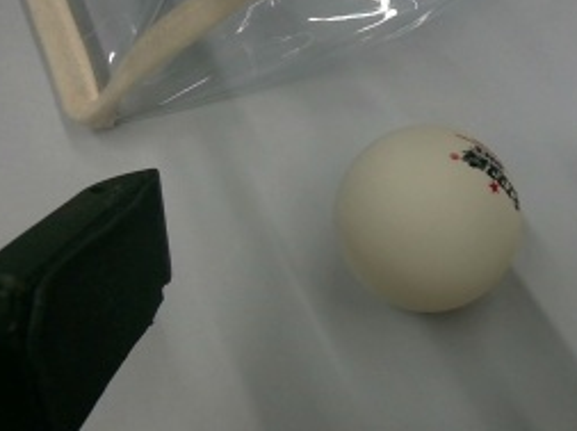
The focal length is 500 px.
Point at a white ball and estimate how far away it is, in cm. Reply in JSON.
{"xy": [427, 204], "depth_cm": 9.2}
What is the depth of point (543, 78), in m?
0.150
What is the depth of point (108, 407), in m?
0.109
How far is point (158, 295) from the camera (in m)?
0.081
